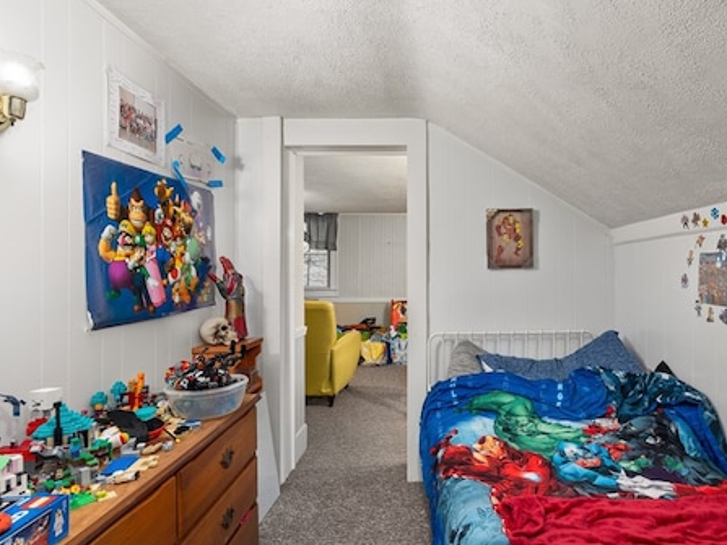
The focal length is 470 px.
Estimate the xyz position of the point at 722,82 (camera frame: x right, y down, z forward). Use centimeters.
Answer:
(99, -53, 117)

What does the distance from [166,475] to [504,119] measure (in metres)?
2.01

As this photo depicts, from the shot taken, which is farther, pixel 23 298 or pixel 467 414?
pixel 467 414

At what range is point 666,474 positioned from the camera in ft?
5.30

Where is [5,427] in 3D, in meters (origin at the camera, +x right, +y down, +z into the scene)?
(-0.97, 0.43, 1.43)

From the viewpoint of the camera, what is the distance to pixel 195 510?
1513 mm

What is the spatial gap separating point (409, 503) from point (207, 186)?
2.09 meters

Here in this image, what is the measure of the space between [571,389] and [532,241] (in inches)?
39.0

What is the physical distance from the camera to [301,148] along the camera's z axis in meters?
3.11

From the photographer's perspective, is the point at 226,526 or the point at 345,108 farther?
the point at 345,108

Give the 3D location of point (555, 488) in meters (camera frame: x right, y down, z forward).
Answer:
(0.68, 0.76, 1.58)

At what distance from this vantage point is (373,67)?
7.20 feet

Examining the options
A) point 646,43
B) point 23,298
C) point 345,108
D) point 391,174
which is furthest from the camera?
point 391,174

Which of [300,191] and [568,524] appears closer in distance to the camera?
[568,524]

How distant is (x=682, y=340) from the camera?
7.10 ft

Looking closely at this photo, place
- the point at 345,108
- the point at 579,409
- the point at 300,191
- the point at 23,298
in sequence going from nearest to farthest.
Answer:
the point at 23,298 < the point at 579,409 < the point at 345,108 < the point at 300,191

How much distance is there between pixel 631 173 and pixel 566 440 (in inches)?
50.0

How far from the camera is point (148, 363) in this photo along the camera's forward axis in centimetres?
207

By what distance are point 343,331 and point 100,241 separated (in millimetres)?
5005

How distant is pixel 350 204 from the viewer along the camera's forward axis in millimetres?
6715

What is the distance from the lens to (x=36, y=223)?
152cm

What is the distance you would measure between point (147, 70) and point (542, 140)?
181 centimetres

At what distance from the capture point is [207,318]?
2594 millimetres
